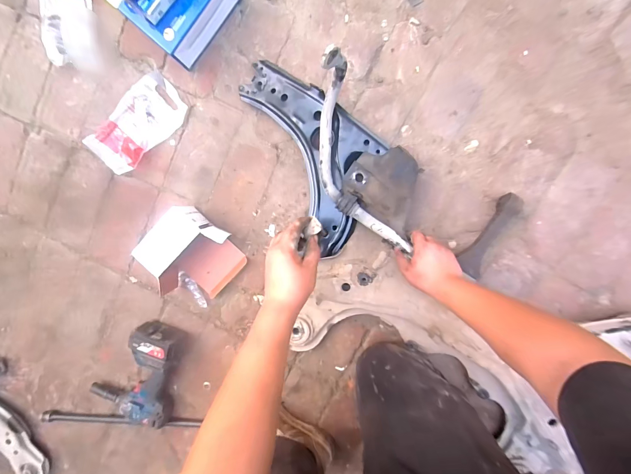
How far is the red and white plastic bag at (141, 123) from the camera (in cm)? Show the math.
Opposite edges: (174, 87), (103, 162)
Actual size ≈ 23.9 cm
Size in pixels = √((174 - 103)² + (162 - 87)²) = 103 px
Focal length ≈ 300 px
Depth = focal length · actual size / size in pixels = 300 · 23.9 / 103 = 69.6 cm
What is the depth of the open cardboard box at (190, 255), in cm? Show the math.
Opposite edges: (154, 224), (221, 290)
Actual size ≈ 21.6 cm
Size in pixels = √((221 - 154)² + (290 - 224)²) = 94 px
Depth = focal length · actual size / size in pixels = 300 · 21.6 / 94 = 68.9 cm
